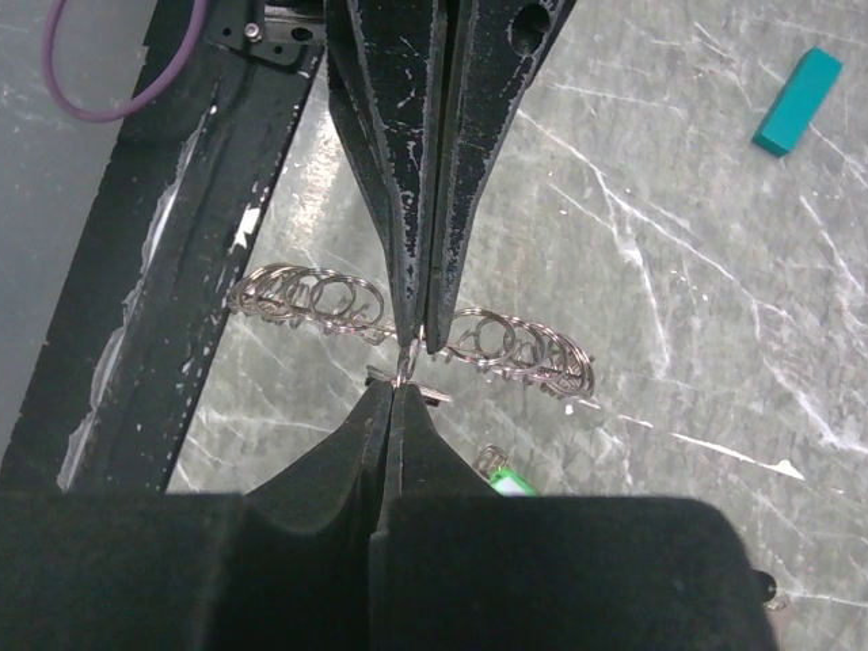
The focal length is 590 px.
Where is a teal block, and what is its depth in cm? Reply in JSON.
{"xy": [810, 82], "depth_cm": 41.8}
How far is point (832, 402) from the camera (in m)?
0.423
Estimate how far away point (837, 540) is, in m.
0.421
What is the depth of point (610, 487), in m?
0.423
